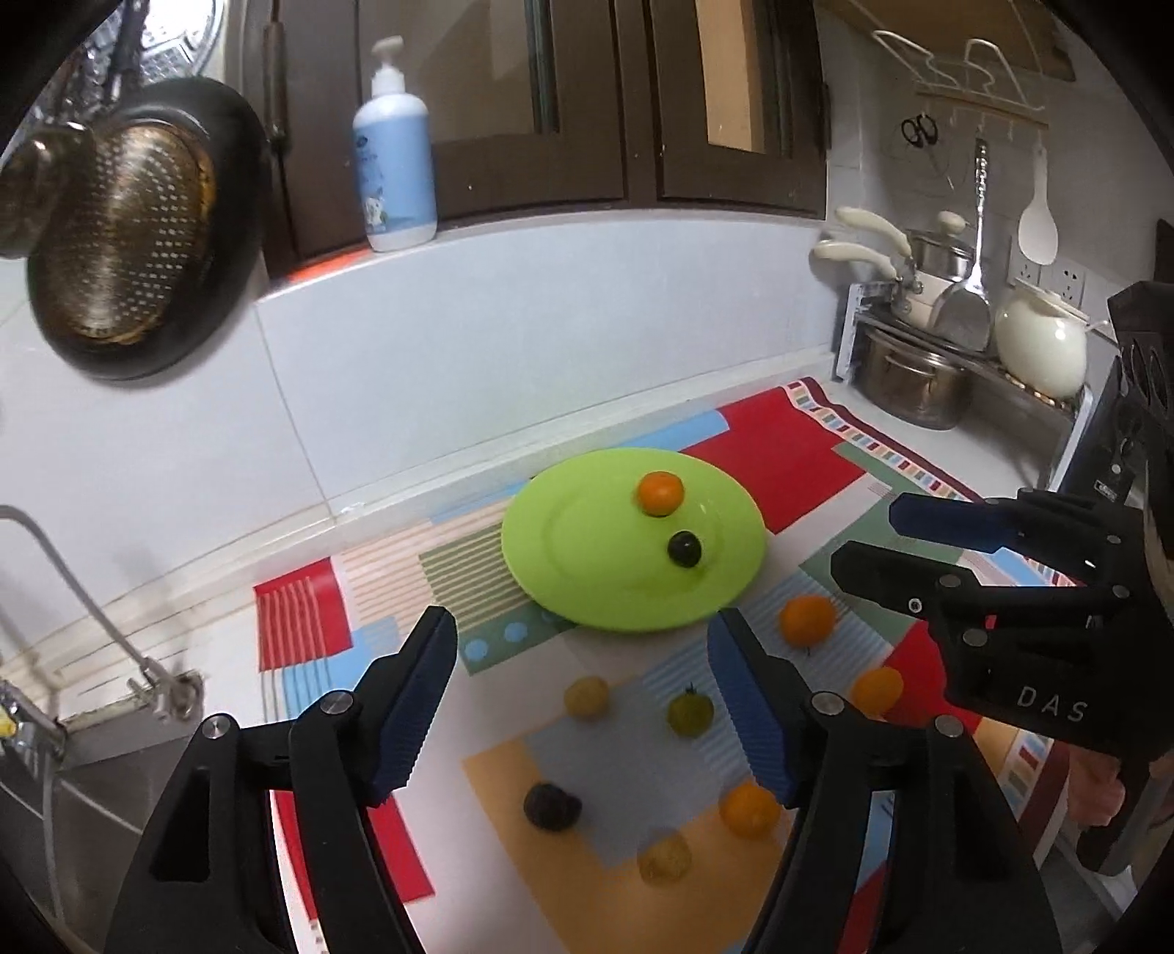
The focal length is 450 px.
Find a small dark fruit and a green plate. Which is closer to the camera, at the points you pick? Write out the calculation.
Small dark fruit: pixel (685, 550), depth ≈ 33.8 cm
Green plate: pixel (571, 541), depth ≈ 38.0 cm
Comparison: 33.8 < 38.0
Closer to the camera: small dark fruit
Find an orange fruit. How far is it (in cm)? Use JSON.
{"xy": [659, 492], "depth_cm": 37.7}
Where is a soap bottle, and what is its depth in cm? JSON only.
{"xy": [392, 155], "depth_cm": 23.7}
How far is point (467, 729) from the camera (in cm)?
25.5
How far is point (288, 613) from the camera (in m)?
0.318
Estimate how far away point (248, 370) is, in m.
0.263
